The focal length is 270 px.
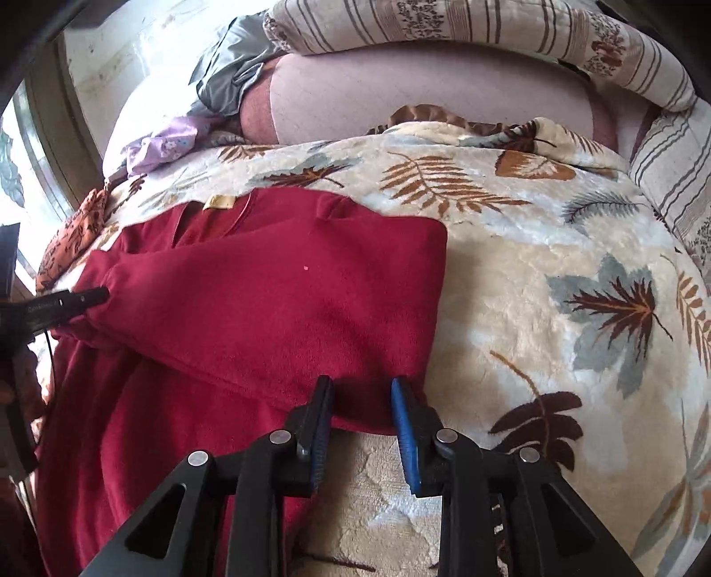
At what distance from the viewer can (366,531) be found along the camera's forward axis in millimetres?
99

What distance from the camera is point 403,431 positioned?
87 mm

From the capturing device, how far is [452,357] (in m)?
0.152

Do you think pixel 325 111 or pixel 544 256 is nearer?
pixel 544 256

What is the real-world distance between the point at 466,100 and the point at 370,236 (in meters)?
0.379

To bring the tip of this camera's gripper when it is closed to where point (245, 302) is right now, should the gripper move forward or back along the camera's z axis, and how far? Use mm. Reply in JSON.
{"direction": "forward", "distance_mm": 33}

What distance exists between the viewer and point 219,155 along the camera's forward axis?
0.405m

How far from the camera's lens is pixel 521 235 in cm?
20.2

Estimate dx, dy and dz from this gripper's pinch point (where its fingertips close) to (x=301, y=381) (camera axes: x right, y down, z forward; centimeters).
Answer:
(-2.8, -0.5, 0.0)

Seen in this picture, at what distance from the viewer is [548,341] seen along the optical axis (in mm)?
145

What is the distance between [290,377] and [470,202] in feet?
0.739

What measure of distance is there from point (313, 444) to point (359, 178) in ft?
0.931

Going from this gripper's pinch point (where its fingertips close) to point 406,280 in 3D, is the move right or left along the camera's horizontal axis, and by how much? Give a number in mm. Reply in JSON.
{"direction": "right", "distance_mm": 27}

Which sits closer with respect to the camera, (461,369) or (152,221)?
(461,369)

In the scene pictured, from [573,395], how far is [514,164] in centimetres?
32.9

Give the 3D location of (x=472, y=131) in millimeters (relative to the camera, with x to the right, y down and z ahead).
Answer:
(176, -282, 321)

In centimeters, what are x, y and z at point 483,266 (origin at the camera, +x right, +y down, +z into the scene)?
(9.4, -3.6, 18.7)

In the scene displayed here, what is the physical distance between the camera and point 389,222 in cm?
18.6

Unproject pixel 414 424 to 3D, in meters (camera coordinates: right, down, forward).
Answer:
(0.019, 0.037, 0.086)

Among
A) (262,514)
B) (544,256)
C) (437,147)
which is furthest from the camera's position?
(437,147)

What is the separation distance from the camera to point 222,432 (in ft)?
0.421

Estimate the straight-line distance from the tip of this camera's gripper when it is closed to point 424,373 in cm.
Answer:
3.4

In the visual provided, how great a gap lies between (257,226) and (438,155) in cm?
24.8

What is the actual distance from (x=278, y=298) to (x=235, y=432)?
0.270 ft

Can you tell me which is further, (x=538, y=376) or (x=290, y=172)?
(x=290, y=172)

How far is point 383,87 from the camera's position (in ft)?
1.114

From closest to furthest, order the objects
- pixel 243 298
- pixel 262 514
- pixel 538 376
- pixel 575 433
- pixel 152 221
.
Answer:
pixel 262 514, pixel 575 433, pixel 538 376, pixel 243 298, pixel 152 221
